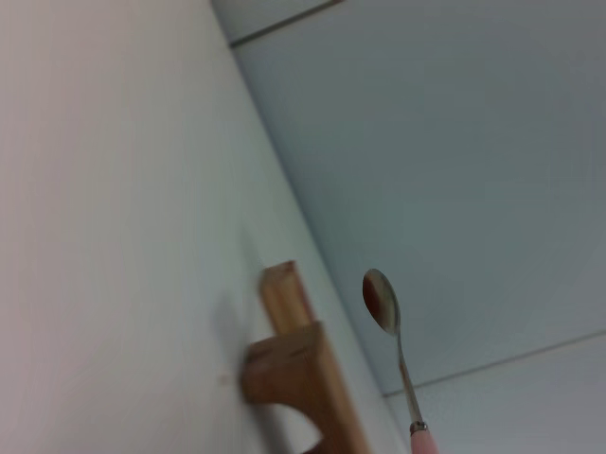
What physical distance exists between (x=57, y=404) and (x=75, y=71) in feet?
0.305

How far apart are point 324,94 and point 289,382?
0.313 m

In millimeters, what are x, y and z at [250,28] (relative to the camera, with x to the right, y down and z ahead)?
(-35, -152, 439)

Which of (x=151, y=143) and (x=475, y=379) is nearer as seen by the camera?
(x=151, y=143)

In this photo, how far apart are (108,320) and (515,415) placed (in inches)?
23.96

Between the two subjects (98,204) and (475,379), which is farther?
(475,379)

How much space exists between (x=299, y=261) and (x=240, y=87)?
134mm

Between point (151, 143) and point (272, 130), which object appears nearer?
point (151, 143)

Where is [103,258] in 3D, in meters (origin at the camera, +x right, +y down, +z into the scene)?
(-0.046, 0.007, 0.139)

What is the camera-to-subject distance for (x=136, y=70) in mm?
207

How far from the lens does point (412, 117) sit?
471mm

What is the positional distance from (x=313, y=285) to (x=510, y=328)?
0.816 ft

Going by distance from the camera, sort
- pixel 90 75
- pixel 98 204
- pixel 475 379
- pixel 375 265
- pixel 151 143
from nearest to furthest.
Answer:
pixel 98 204 → pixel 90 75 → pixel 151 143 → pixel 375 265 → pixel 475 379

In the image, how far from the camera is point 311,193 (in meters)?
0.501

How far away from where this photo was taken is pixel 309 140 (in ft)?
1.574

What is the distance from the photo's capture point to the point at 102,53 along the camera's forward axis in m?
0.181

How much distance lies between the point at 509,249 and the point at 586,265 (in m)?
0.075

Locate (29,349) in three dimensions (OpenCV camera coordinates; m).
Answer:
(-0.047, 0.021, 0.103)

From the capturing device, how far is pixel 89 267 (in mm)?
131

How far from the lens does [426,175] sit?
1.624 feet

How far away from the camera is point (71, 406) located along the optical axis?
0.109 m

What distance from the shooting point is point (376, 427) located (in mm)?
486

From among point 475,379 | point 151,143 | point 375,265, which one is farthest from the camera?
point 475,379
